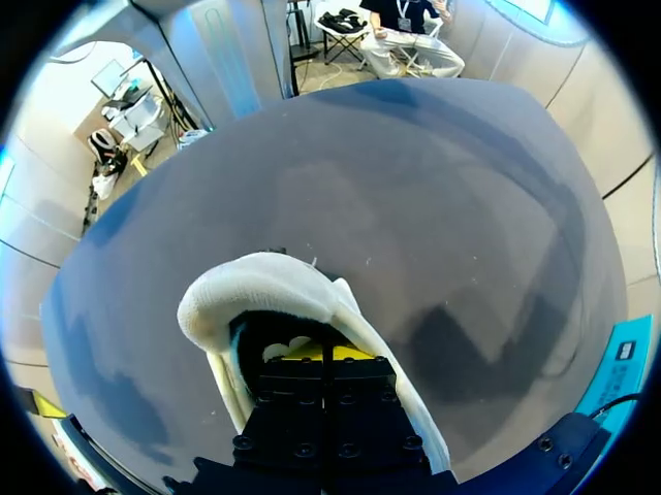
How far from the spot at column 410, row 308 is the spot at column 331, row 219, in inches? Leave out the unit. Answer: 4.0
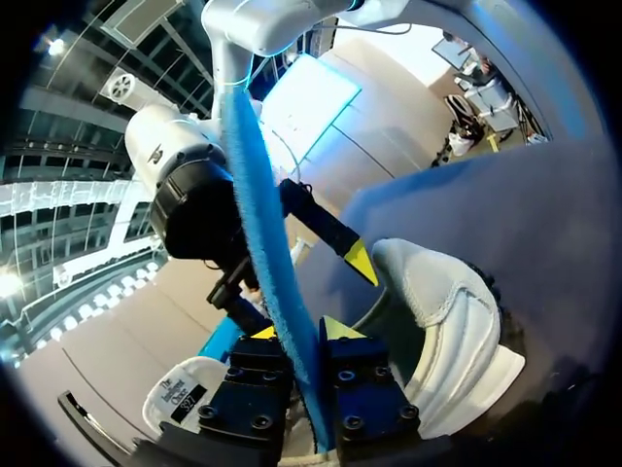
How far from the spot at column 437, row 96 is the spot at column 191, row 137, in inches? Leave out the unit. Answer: 121.5
